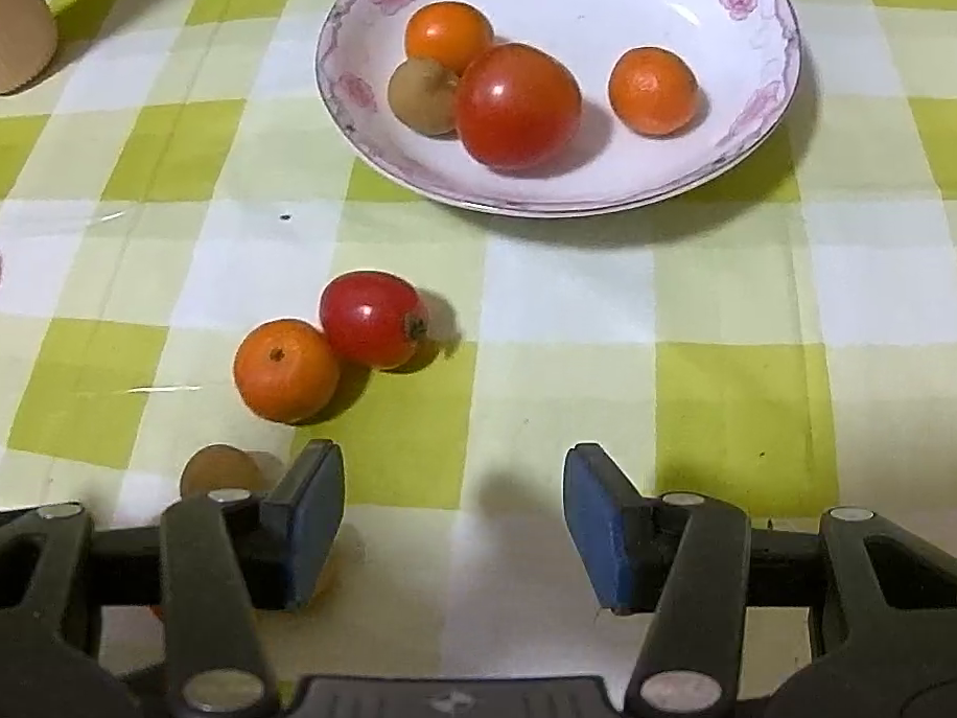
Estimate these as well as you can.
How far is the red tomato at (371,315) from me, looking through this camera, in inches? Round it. 9 inches
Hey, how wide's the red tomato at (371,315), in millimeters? 35 millimeters
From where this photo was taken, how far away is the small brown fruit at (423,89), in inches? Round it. 11 inches
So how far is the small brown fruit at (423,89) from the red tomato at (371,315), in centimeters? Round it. 9 centimeters
